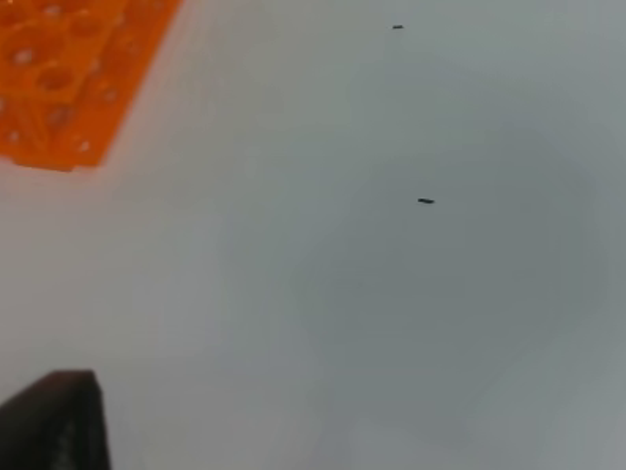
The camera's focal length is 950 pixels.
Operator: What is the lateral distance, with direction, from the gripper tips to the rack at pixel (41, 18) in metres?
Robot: Left by 0.181 metres.
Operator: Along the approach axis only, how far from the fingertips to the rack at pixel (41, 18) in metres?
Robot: 0.336 metres.
